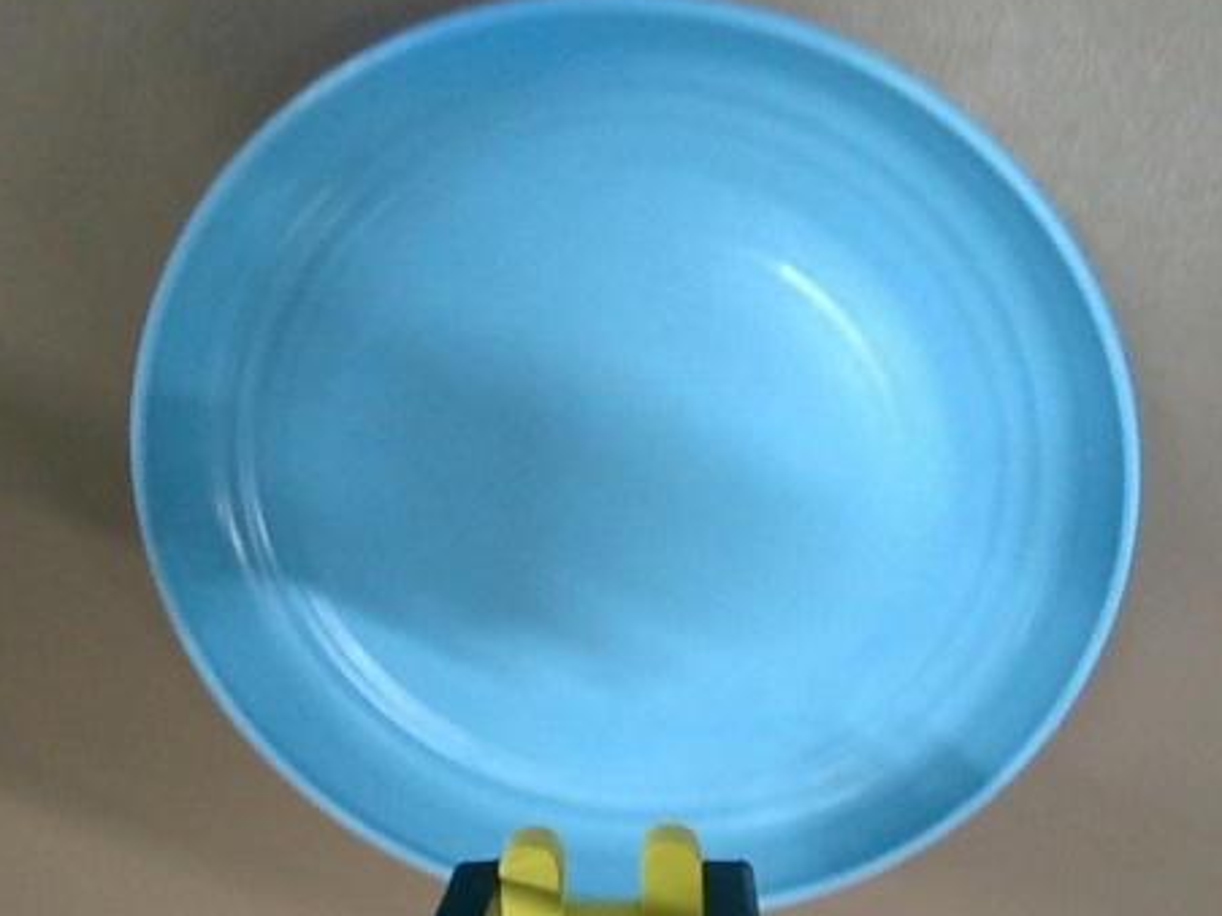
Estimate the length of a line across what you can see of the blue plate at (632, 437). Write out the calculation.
True size ≈ 19.2 cm
Opposite edges: (133, 422), (1135, 465)
Size in pixels = √((1135 − 133)² + (465 − 422)²) = 1003 px
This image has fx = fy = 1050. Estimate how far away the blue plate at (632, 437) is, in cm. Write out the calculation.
Depth = focal length × true size ÷ size in pixels = 1050 × 19.2 ÷ 1003 = 20.1 cm
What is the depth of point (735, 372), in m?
0.21
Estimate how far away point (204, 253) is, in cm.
19.1
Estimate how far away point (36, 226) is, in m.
0.21
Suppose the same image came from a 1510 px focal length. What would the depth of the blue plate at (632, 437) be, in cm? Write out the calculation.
Depth = focal length × true size ÷ size in pixels = 1510 × 19.2 ÷ 1003 = 28.9 cm
